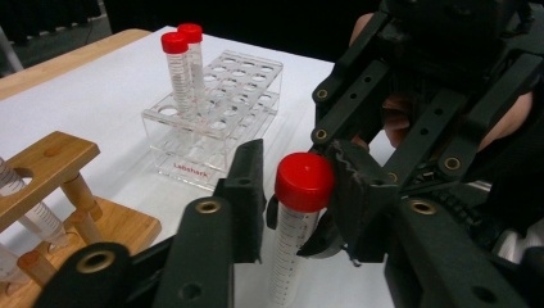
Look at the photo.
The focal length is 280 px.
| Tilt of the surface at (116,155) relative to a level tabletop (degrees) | 0° |
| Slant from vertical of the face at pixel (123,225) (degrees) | 89° |
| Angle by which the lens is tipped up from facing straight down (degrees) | 48° |
